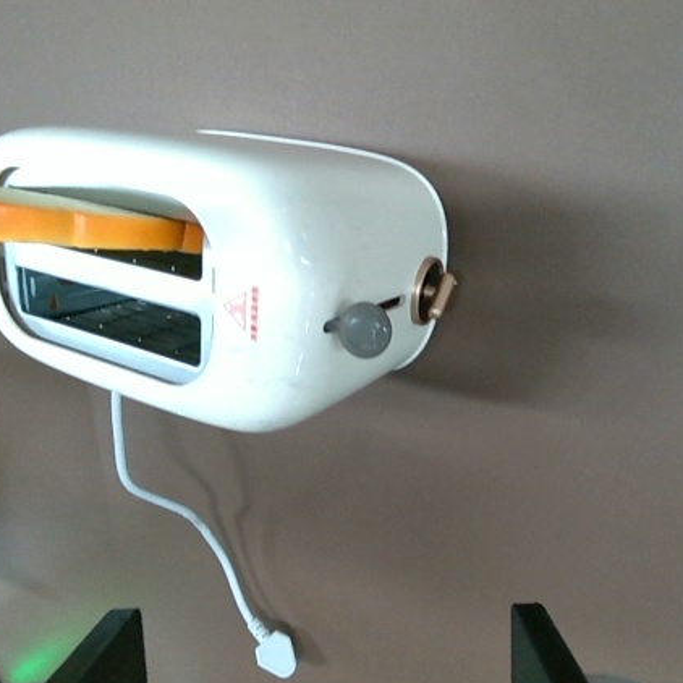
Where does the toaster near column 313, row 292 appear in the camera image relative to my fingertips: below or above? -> Above
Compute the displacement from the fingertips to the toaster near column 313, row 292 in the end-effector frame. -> Left: 0.016 m / up: 0.080 m / forward: 0.119 m
